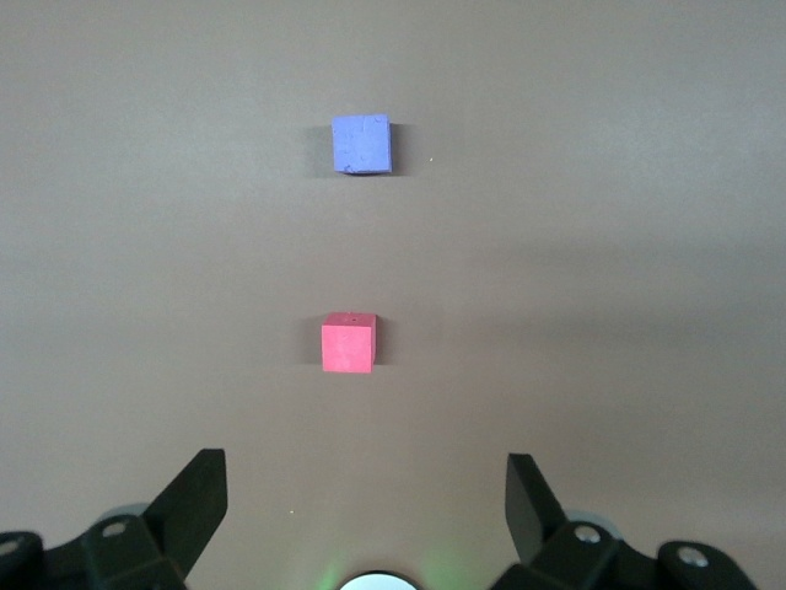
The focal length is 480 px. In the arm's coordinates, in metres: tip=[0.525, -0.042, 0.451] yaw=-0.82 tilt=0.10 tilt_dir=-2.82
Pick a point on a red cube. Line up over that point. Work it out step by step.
Red cube: pixel (348, 343)
Going straight down, the gripper lands at: (403, 285)
Gap right in the picture: about -0.065 m
Gap up in the picture: about -0.061 m
Picture right, in the arm's axes = (cos(yaw), sin(yaw)) = (cos(-0.82), sin(-0.82)) = (0.682, -0.731)
Picture up, in the arm's axes = (-sin(yaw), cos(yaw)) = (0.731, 0.682)
Move = gap right * picture right + gap up * picture up = -0.065 * (0.682, -0.731) + (-0.061) * (0.731, 0.682) = (-0.089, 0.006) m
Goal = tip + move = (0.525, -0.042) + (-0.089, 0.006) = (0.436, -0.036) m
Length of the move = sqrt((-0.089)^2 + 0.006^2) = 0.089 m
Lined up before moving (within 0.02 m)? 0.089 >= 0.02, so no
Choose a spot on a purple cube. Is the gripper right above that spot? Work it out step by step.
Purple cube: pixel (364, 144)
Going straight down, the gripper lands at: (403, 285)
Gap right in the picture: about -0.038 m
Gap up in the picture: about 0.167 m
Picture right, in the arm's axes = (cos(yaw), sin(yaw)) = (cos(-0.82), sin(-0.82)) = (0.682, -0.731)
Picture up, in the arm's axes = (-sin(yaw), cos(yaw)) = (0.731, 0.682)
Move = gap right * picture right + gap up * picture up = -0.038 * (0.682, -0.731) + 0.167 * (0.731, 0.682) = (0.096, 0.142) m
Goal = tip + move = (0.525, -0.042) + (0.096, 0.142) = (0.621, 0.100) m
Length of the move = sqrt(0.096^2 + 0.142^2) = 0.171 m
Lined up (within 0.02 m)? 0.171 >= 0.02, so no
